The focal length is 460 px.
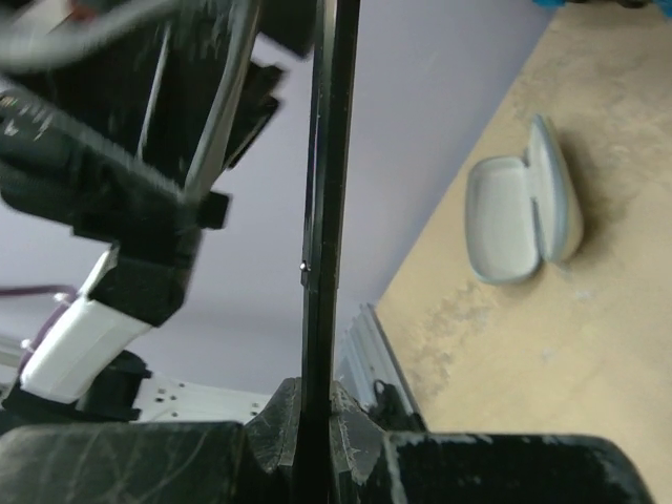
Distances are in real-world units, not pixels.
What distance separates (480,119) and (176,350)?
0.646 m

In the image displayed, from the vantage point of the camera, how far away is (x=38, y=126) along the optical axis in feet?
0.783

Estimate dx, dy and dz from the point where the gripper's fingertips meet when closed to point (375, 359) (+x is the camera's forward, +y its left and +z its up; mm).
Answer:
(604, -71, -139)

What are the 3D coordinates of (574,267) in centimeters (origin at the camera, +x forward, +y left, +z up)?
(46.7, -24.2, -1.6)

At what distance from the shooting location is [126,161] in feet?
0.558

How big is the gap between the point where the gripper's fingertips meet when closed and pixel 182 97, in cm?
10.2

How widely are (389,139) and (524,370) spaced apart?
0.383 metres

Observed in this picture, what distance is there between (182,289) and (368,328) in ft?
1.739

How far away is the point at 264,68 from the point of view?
8.54 inches

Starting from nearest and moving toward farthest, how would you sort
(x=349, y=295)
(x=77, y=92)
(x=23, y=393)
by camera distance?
(x=77, y=92), (x=23, y=393), (x=349, y=295)

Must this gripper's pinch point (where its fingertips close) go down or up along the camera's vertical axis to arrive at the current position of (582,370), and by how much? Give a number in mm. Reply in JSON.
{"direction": "down", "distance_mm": 71}

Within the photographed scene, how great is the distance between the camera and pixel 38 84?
0.161 metres

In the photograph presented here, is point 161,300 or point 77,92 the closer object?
point 77,92

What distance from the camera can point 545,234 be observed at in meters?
0.490

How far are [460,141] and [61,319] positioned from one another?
59.2cm

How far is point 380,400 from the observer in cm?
66.6

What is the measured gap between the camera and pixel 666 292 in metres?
0.378

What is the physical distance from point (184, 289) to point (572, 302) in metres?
0.370

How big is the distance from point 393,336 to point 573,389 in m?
0.339

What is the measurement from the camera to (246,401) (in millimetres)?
548

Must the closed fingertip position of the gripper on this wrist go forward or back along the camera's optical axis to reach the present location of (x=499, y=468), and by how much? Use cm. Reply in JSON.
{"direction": "back", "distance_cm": 11.4}

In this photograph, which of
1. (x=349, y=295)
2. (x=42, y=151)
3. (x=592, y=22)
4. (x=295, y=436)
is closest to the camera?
(x=295, y=436)

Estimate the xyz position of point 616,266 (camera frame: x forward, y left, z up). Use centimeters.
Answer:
(42.6, -26.0, -1.3)

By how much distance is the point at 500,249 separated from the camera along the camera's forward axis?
539 mm

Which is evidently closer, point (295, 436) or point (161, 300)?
point (295, 436)

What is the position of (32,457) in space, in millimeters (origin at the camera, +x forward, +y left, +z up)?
(32, 22, -15)

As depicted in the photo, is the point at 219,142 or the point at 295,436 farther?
the point at 219,142
